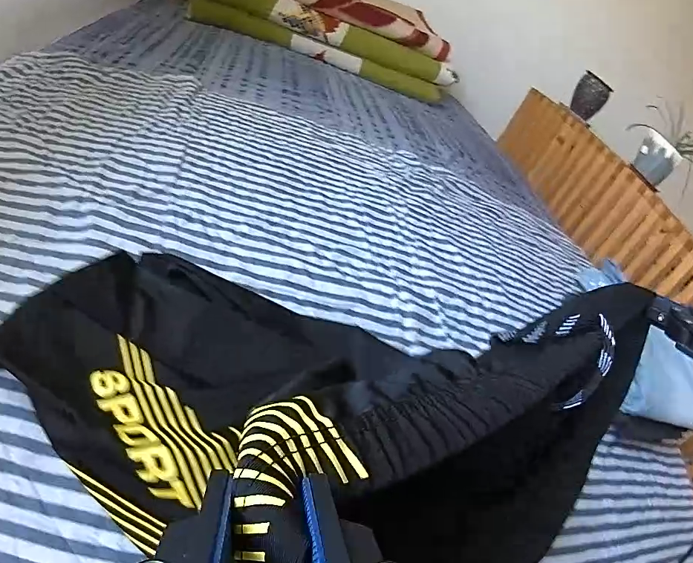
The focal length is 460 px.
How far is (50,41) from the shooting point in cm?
82.5

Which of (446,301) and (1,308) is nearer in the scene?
(1,308)

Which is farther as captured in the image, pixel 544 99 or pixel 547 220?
pixel 544 99

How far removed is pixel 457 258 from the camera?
2.410 feet

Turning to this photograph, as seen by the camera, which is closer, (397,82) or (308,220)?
(308,220)

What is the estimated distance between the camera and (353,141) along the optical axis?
36.47 inches

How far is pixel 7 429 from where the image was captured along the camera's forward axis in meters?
0.245

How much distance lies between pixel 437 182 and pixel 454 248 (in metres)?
0.274

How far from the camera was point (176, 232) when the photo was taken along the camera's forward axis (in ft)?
1.551

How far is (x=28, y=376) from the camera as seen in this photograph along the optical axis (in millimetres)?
267

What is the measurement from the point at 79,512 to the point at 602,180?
5.082 ft

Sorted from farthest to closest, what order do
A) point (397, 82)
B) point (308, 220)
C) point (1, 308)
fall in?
point (397, 82) > point (308, 220) > point (1, 308)

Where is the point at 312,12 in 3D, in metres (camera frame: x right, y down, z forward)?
(-0.076, -0.982, 1.427)

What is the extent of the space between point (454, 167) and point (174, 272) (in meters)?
0.929

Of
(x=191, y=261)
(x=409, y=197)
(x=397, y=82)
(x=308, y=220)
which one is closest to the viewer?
(x=191, y=261)

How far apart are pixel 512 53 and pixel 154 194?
2.087 meters

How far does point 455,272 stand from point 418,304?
143 mm

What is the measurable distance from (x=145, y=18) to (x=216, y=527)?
1603 millimetres

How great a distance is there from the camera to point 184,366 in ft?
1.092

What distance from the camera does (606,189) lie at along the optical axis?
1.256 metres

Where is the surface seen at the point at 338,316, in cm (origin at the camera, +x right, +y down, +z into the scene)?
(-0.9, 3.7, 48.7)

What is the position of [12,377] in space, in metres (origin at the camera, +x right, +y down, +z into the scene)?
(-0.259, 0.066, 0.274)

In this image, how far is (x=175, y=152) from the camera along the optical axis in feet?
1.971
